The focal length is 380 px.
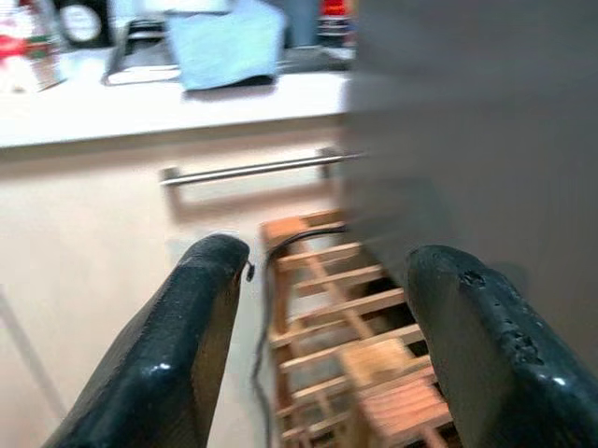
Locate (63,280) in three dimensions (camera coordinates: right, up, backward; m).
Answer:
(-0.261, -0.066, -0.420)

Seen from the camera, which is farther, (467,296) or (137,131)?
(137,131)

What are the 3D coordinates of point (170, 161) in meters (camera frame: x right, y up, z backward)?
(-0.131, 0.061, -0.388)

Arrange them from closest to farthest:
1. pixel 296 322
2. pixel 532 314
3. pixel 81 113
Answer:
pixel 532 314
pixel 81 113
pixel 296 322

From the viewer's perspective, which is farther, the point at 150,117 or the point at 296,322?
the point at 296,322

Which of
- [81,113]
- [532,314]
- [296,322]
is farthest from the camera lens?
[296,322]

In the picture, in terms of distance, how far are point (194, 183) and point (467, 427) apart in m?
0.375

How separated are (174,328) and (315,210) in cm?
42.3

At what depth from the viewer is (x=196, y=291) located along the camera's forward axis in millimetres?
68

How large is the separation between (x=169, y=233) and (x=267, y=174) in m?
0.130

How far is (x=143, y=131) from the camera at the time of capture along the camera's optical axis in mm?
362

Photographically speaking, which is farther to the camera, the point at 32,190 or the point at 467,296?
the point at 32,190

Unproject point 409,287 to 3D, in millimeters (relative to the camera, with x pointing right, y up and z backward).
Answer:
(30, -18, -102)

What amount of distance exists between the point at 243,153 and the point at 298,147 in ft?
0.206

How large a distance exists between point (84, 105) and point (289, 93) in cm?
19.6

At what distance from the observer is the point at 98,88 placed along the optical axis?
379 mm

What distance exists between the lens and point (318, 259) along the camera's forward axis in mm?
443

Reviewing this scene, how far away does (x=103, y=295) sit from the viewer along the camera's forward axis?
0.443 metres

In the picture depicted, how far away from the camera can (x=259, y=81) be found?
40.0 cm

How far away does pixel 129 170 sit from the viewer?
381 millimetres

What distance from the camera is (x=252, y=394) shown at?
620mm

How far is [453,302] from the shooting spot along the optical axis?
0.078 m

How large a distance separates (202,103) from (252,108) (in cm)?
5.1
